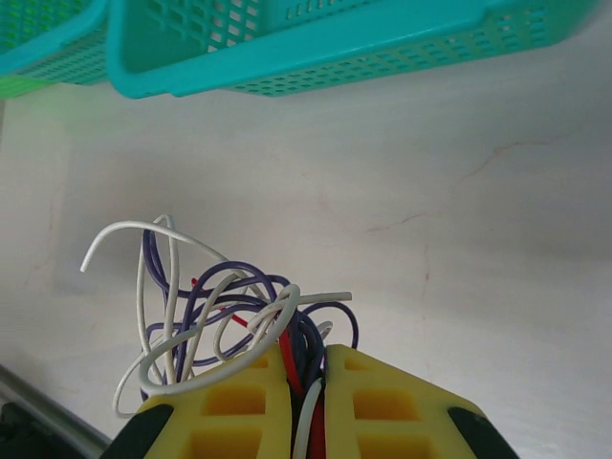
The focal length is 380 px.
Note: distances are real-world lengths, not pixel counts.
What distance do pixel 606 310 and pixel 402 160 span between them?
0.400 ft

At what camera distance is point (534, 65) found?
0.614ft

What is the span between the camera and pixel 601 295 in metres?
0.17

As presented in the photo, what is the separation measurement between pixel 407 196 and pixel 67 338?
1.329ft

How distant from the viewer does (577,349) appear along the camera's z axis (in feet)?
0.55

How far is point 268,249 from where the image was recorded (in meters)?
0.27

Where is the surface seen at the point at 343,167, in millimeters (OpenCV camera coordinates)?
(25, -40, 242)

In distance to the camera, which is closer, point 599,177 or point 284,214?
point 599,177

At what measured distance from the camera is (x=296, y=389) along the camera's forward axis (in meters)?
0.07

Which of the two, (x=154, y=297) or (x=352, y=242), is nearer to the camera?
(x=352, y=242)

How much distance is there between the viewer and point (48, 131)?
1.592ft

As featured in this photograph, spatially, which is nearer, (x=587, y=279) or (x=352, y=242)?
(x=587, y=279)

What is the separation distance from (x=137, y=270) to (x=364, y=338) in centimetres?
23.5

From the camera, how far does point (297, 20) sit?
26.7cm

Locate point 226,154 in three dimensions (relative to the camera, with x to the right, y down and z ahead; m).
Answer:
(-0.063, -0.060, 0.302)

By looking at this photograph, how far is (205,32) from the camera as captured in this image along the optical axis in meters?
0.25

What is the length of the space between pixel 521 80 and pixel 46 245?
51.7 centimetres
